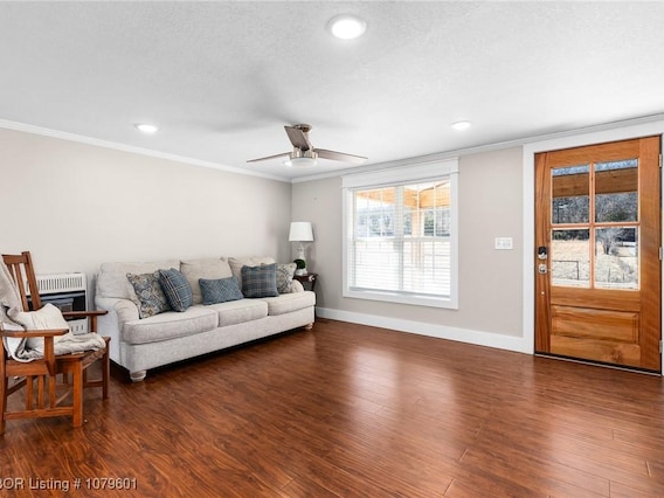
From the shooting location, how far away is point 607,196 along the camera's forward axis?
3369 millimetres

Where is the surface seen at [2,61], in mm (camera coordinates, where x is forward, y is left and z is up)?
(2092, 2024, 1153)

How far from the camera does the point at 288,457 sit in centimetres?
193

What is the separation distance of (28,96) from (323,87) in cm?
226

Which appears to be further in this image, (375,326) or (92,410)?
(375,326)

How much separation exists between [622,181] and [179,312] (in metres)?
4.56

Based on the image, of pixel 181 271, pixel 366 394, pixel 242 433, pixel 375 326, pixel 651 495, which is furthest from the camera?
pixel 375 326

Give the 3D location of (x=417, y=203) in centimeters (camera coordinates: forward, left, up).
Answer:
(472, -118, 62)

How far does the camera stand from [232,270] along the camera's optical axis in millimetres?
4679

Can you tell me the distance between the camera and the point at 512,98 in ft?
8.84

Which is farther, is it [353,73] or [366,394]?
[366,394]

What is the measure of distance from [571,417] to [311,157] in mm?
2849

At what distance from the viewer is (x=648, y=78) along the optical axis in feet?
7.77

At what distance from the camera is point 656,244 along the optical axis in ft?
10.3

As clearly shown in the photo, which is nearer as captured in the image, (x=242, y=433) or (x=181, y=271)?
(x=242, y=433)

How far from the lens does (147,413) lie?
8.00 ft

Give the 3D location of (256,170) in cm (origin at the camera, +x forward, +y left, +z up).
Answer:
(526, 116, 122)

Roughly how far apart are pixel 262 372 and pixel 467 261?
2715 mm

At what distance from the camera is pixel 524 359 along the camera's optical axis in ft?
11.8

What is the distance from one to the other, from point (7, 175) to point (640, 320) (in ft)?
19.8

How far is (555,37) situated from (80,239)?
173 inches

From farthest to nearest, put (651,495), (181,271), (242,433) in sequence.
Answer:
(181,271)
(242,433)
(651,495)

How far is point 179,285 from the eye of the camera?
3.62 meters
